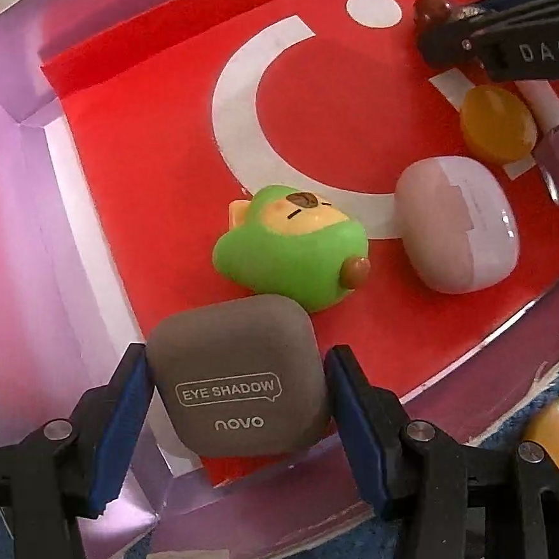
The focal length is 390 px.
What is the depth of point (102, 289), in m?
0.16
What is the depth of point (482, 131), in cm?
13.3
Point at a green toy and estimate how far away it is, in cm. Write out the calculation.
Position in the image: (288, 242)
Edge pixels: (229, 222), (367, 274)
Apparent span = sqrt((367 - 229)^2 + (274 - 222)^2) = 147 px
Real span: about 4.7 cm
Distance = focal length * real span / apparent span = 390 * 4.7 / 147 = 12.5 cm
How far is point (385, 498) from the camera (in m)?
0.06
